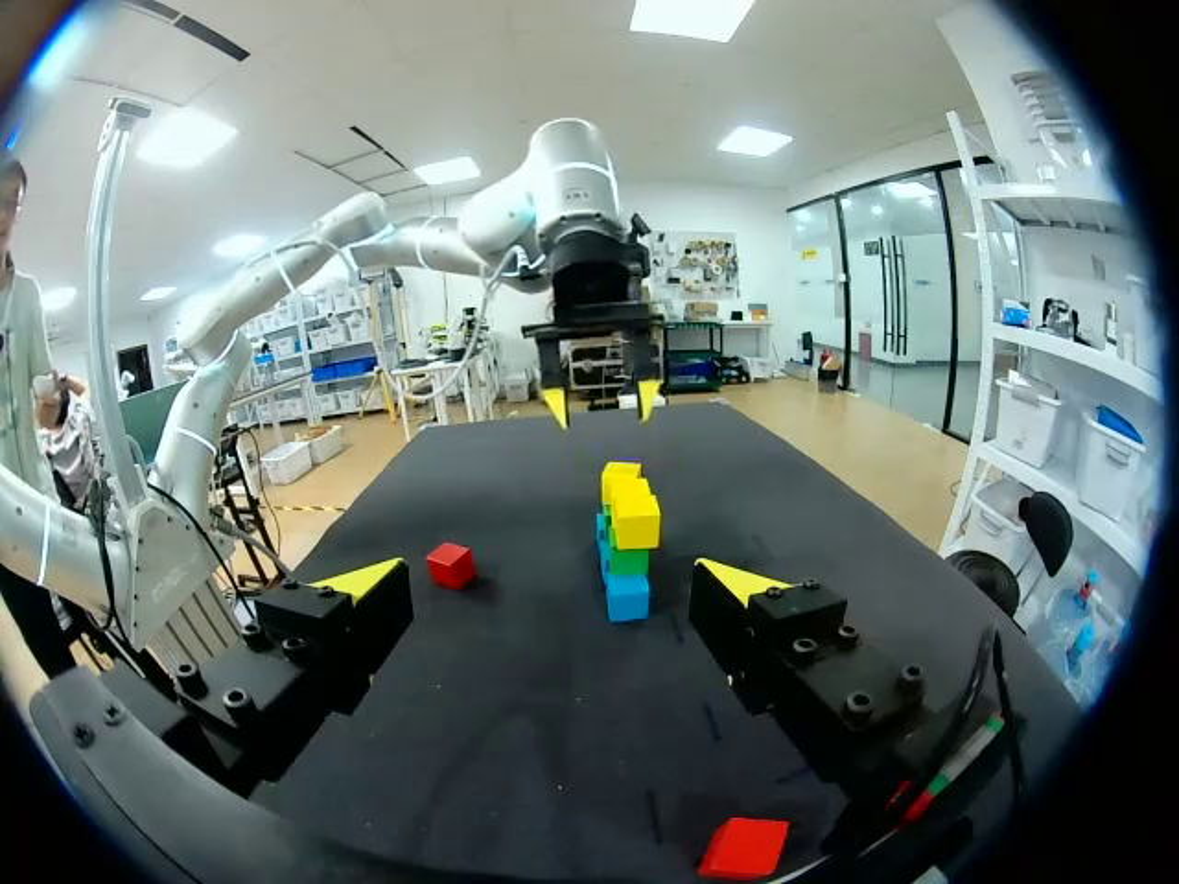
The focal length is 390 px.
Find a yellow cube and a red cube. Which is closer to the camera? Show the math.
Yellow cube: at (636, 516), depth ≈ 26.1 cm
Red cube: at (452, 562), depth ≈ 31.8 cm
Comparison: 26.1 < 31.8
Closer: yellow cube
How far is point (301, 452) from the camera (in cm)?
261.2
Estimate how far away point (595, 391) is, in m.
3.919
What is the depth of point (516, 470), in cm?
58.0
